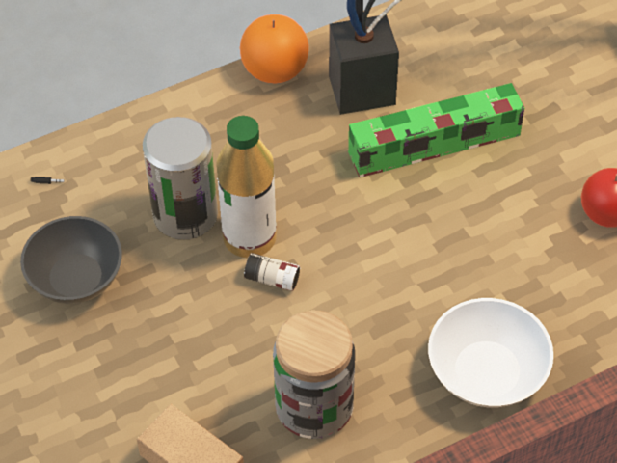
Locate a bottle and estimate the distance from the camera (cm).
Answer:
(246, 190), 145.2 cm

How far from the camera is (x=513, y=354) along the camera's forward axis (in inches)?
57.99

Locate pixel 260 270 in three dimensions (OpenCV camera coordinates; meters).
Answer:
(-0.047, 0.038, 1.507)

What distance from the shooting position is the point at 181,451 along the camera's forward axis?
1.382 metres

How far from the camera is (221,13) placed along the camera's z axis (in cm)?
264.2

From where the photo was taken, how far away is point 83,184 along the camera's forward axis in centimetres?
159.8

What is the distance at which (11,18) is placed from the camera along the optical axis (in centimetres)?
263.7

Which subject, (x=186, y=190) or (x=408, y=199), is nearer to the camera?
(x=186, y=190)

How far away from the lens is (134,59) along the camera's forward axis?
2.582m

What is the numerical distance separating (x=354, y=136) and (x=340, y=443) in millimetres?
328

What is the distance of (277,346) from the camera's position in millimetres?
1348

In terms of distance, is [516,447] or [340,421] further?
[340,421]

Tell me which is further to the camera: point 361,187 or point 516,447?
point 361,187

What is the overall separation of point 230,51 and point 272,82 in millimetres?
951

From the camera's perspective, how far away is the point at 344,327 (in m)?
1.358

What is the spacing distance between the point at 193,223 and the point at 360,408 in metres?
0.253

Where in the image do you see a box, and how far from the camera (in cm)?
(435, 129), 157.6 cm

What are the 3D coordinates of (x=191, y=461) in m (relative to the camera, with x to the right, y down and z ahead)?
(-0.104, 0.205, 1.377)

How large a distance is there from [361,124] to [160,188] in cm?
22.7
